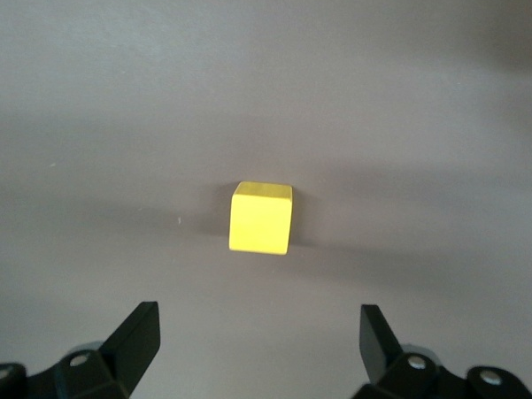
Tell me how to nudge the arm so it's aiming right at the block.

Left: 0.4 in and up: 0.8 in.

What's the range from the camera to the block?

Around 11.2 in.

